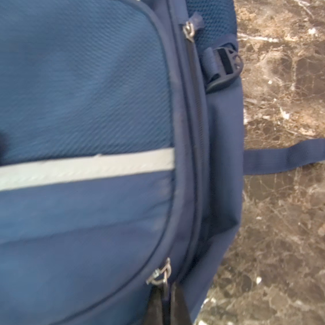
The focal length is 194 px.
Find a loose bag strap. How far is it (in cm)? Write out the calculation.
Position in the image: (317, 150)
Endpoints: (316, 139), (319, 161)
Size in pixels = sqrt((319 - 316)^2 + (161 - 139)^2) = 22 px
Actual size: about 2.1 cm
Distance = focal length * actual size / size in pixels = 194 * 2.1 / 22 = 18.5 cm
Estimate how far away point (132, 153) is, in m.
0.09
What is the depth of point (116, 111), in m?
0.09
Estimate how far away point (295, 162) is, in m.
0.19
